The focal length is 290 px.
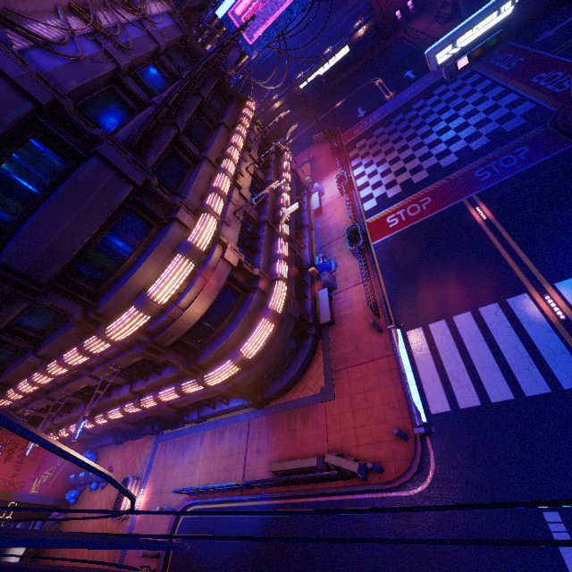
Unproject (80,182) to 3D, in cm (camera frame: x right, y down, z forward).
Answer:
(-620, -312, 864)

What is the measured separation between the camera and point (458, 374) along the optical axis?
37.1ft

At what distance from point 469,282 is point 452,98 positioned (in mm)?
17712

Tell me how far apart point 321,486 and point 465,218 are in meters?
14.8

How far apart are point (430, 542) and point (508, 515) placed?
9623 millimetres

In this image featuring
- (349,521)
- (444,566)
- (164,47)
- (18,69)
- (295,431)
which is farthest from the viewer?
(164,47)

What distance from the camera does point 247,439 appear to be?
1564 cm

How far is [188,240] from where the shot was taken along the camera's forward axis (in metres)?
10.3

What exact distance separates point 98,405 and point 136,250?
40.7 feet

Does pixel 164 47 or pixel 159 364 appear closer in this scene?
pixel 159 364

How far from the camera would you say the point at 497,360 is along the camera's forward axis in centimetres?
1077

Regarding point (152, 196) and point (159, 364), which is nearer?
point (152, 196)

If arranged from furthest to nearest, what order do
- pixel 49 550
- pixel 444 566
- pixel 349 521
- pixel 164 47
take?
pixel 49 550, pixel 164 47, pixel 349 521, pixel 444 566

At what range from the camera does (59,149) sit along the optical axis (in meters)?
8.73

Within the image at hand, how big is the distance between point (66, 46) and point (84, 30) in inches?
50.4

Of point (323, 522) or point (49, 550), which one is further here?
point (49, 550)

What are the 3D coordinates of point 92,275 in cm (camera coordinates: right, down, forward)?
(-693, -37, 1024)

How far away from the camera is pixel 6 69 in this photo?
7.55m

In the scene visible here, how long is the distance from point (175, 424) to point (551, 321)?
21.8 meters

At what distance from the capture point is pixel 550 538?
775 centimetres

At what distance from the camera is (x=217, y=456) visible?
16.2 m

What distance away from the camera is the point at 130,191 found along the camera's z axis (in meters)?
9.65

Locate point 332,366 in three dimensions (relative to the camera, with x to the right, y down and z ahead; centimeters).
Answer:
(240, 422, 1491)
